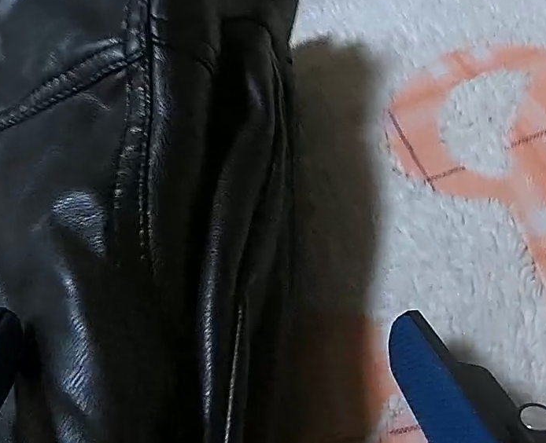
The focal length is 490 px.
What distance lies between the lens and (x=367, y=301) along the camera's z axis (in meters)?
0.153

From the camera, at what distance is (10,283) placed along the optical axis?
0.378ft

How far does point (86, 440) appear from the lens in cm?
9.1

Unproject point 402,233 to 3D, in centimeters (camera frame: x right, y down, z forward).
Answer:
(4.4, 0.4, 15.9)

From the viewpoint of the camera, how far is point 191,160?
12.2 cm

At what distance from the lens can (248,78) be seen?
0.462 ft

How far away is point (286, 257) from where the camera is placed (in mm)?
142

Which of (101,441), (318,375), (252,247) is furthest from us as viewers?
(318,375)

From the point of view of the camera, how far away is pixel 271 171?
139 mm

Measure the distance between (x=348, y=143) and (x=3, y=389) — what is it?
0.485ft

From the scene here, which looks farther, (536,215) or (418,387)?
(536,215)

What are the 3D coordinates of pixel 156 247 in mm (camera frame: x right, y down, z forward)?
(-27, 6, 110)

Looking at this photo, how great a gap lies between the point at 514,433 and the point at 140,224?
0.092 meters

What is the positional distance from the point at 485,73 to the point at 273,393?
5.47 inches

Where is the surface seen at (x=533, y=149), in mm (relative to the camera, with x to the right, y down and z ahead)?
(90, -23, 147)

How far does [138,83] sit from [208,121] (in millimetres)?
23

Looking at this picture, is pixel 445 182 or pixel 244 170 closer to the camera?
pixel 244 170

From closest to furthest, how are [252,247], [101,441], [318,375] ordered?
[101,441] < [252,247] < [318,375]

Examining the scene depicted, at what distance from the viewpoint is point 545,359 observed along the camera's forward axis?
0.389 ft

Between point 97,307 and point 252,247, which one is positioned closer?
point 97,307

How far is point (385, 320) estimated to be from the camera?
14.7cm

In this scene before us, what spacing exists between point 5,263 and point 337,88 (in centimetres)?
15.0

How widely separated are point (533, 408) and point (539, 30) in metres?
0.153
